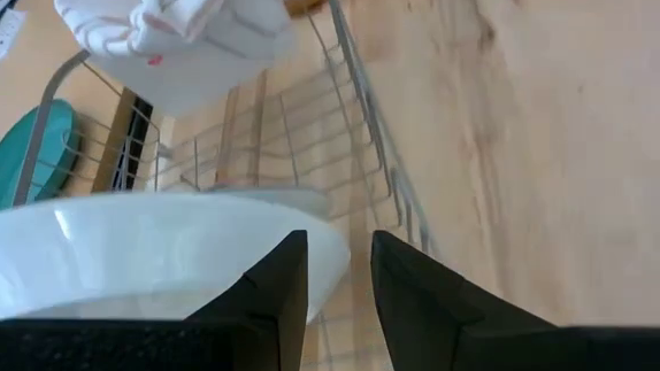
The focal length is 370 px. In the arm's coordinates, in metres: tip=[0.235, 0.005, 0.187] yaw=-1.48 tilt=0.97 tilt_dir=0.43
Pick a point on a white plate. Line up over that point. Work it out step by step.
White plate: at (98, 252)
Spot straight below the gripper: (435, 343)
Error right in the picture ≈ -0.087 m
Error up in the picture ≈ 0.010 m
Picture right, in the arm's axes = (cos(yaw), sin(yaw)) = (cos(-1.48), sin(-1.48)) = (0.091, -0.996)
Picture up, in the arm's axes = (-sin(yaw), cos(yaw)) = (0.996, 0.091)
Move = error right × picture right + error up × picture up = -0.087 × (0.091, -0.996) + 0.010 × (0.996, 0.091) = (0.002, 0.088) m
Goal = tip + move = (0.235, 0.005) + (0.002, 0.088) = (0.237, 0.093) m
Distance to move = √(0.002² + 0.088²) = 0.088 m
Lined up already (within 0.02 m)? 0.088 ≥ 0.02, so no
